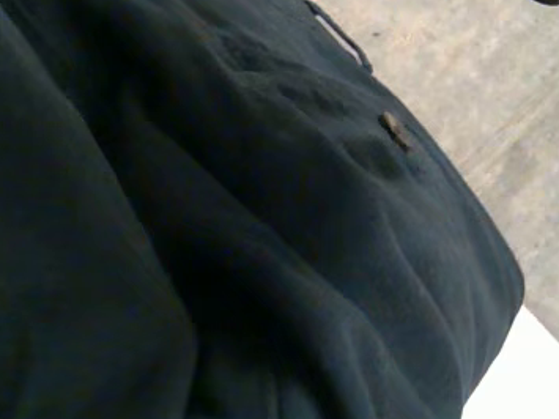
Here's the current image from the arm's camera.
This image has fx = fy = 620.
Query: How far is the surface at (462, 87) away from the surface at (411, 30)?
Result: Around 98 mm.
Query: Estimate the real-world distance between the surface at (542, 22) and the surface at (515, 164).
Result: Around 163 mm.
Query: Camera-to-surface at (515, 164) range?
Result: Around 708 mm.
